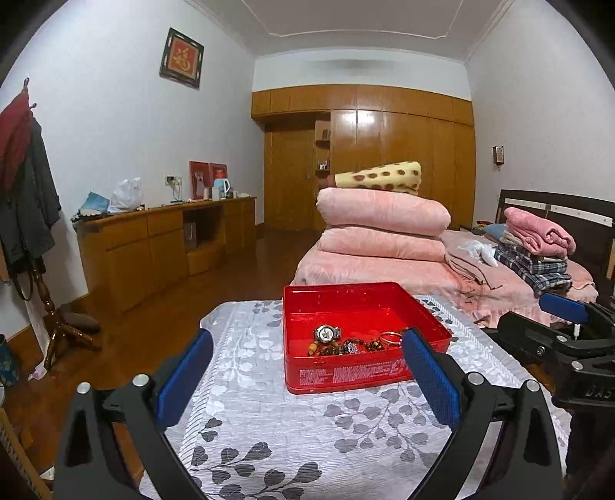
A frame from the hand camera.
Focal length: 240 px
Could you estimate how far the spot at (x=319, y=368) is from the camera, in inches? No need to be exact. About 11 inches from the camera.
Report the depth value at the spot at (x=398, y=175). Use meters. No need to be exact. Somewhere near 1.03 meters.
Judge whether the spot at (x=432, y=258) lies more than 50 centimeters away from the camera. yes
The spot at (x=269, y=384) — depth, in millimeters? 301 millimeters, roughly.
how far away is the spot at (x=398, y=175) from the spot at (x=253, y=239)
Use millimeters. The distance is about 2290 millimeters.
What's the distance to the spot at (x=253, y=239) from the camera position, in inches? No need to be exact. The depth is 119 inches.
